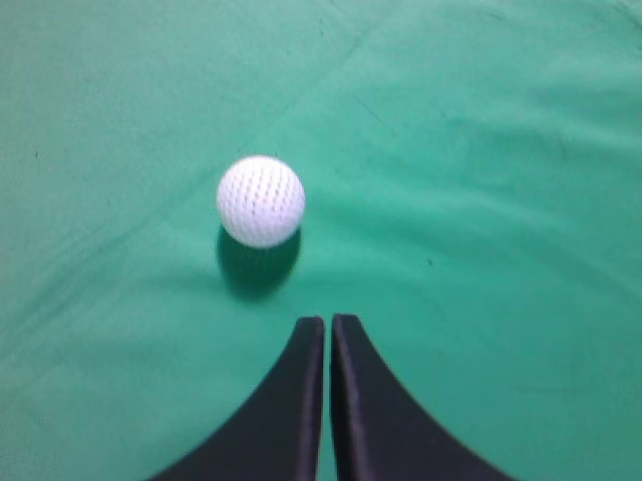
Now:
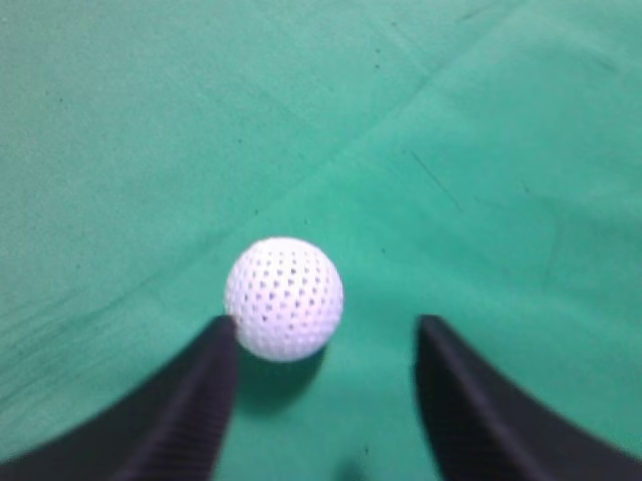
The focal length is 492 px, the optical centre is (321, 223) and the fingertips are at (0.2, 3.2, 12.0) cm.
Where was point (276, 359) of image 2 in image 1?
[255, 245]
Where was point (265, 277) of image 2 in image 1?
[240, 184]
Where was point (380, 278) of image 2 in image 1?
[336, 190]
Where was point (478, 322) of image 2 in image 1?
[414, 217]
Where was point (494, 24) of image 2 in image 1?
out of view
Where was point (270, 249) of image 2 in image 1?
[245, 165]
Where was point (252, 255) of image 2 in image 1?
[233, 170]
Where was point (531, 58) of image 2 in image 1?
[439, 16]
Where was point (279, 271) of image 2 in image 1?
[250, 179]
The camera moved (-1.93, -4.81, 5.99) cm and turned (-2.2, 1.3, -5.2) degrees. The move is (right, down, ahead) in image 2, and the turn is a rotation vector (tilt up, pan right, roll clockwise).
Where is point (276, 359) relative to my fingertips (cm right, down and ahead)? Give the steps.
Match in image 1: (255, 245)
Lens distortion: small
Corrected for the turn = (255, 245) rotated by (2.2, -1.3, 5.2) degrees = (243, 220)
Disparity in y = 220 - 359 = -139 px
Pixels from centre = 220 - 223 = -3 px
Depth = (focal length · move down - pixels from centre · move ahead) / disparity = (492 · (-4.81) - (-3) · 5.99) / (-139) = (-2366.52 - (-17.97)) / (-139) = -2348.55 / (-139) = 16.9 cm
Right of the camera = (x - centre x) · depth / focal length = (276 - 321) · 16.9 / 492 = -1.5 cm
Down from the camera = (y - centre y) · depth / focal length = (359 - 223) · 16.9 / 492 = 4.7 cm
Offset = (right, down, depth) - fingertips = (-1.5, 4.7, 16.9) - (0.2, 3.2, 12.0) = (-1.7, 1.5, 4.9) cm
If I closed now, would that point be between the fingertips? no
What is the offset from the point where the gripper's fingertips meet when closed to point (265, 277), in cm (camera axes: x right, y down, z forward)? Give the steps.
Match in image 1: (240, 184)
Lens distortion: small
Corrected for the turn = (240, 184) rotated by (2.2, -1.3, 5.2) degrees = (233, 157)
Disparity in y = 157 - 277 = -120 px
Pixels from centre = 157 - 223 = -66 px
Depth = (focal length · move down - pixels from centre · move ahead) / disparity = (492 · (-4.81) - (-66) · 5.99) / (-120) = (-2366.52 - (-395.34)) / (-120) = -1971.18 / (-120) = 16.4 cm
Right of the camera = (x - centre x) · depth / focal length = (265 - 321) · 16.4 / 492 = -1.9 cm
Down from the camera = (y - centre y) · depth / focal length = (277 - 223) · 16.4 / 492 = 1.8 cm
Offset = (right, down, depth) - fingertips = (-1.9, 1.8, 16.4) - (0.2, 3.2, 12.0) = (-2.1, -1.4, 4.4) cm
If I closed now, would that point be between the fingertips? no
